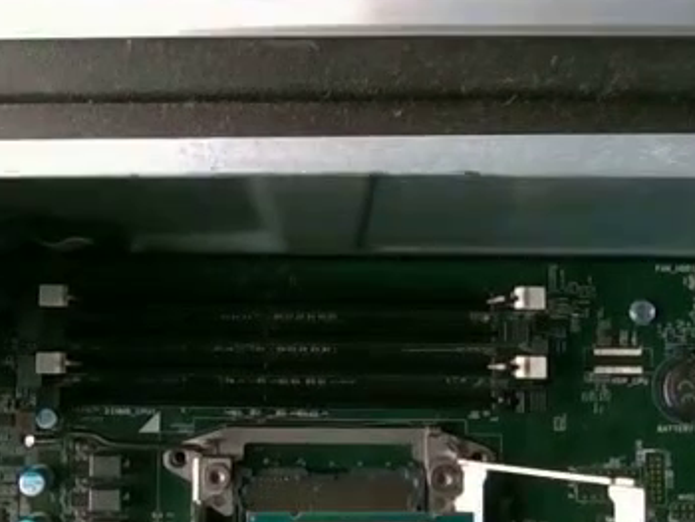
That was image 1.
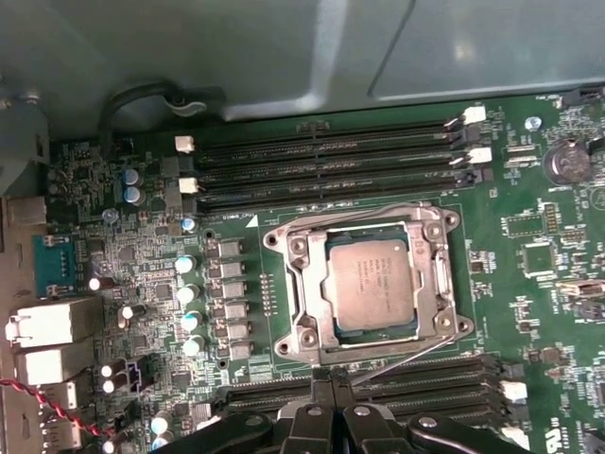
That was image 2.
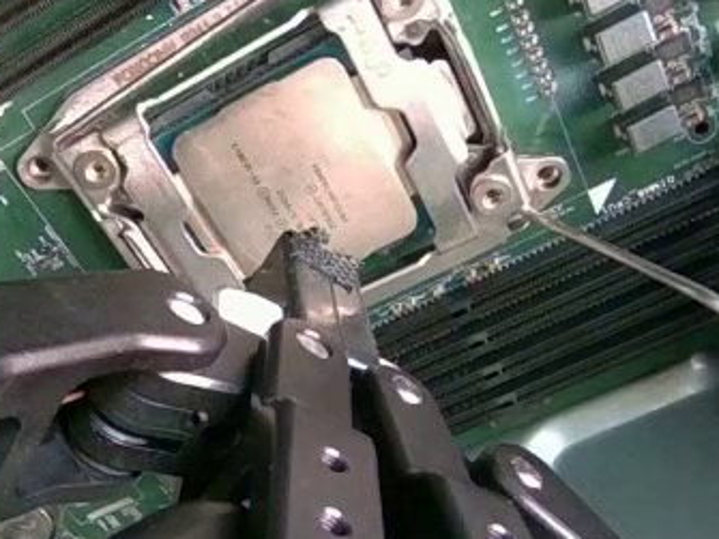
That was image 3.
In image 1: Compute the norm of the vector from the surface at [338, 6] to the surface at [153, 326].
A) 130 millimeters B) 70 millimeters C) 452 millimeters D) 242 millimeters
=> A
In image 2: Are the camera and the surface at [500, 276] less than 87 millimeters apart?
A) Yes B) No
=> B
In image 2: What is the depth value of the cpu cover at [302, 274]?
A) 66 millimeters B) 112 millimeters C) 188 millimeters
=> C
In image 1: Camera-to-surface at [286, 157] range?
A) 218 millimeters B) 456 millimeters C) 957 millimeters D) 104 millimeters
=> D
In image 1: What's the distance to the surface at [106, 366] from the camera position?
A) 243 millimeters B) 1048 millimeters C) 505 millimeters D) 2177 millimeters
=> A
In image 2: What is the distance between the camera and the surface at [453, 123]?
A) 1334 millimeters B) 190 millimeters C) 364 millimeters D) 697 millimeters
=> B
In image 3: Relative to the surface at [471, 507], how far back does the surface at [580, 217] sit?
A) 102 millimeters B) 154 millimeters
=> A
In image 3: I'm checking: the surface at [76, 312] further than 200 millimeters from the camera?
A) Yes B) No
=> B
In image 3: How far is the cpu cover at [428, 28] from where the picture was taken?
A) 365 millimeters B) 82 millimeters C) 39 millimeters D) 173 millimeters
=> D
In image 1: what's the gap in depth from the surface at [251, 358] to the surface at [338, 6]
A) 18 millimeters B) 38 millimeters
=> B
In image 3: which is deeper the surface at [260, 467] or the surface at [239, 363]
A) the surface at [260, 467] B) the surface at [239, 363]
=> B
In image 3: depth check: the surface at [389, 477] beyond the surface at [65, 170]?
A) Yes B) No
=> B
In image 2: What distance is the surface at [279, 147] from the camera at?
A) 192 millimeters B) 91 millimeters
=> A
